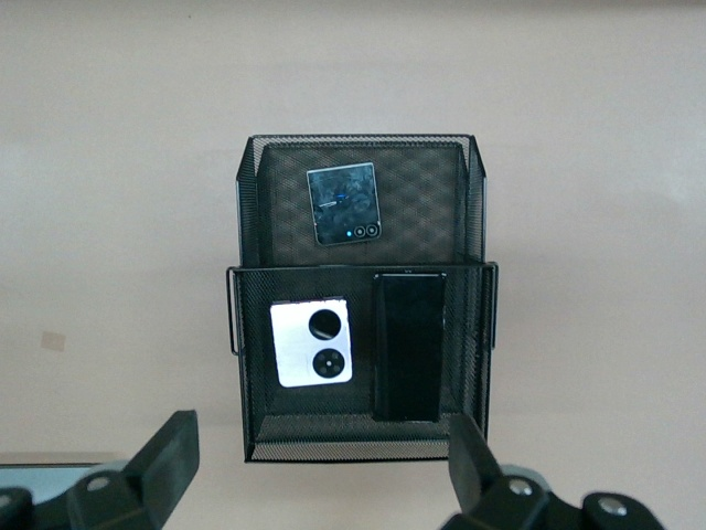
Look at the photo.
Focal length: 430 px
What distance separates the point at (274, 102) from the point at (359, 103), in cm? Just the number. 10.5
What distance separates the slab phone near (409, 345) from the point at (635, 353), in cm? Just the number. 36.1
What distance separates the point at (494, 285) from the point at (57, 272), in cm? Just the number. 54.1
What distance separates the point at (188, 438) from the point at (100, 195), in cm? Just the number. 50.1
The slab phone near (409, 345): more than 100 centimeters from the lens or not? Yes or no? no
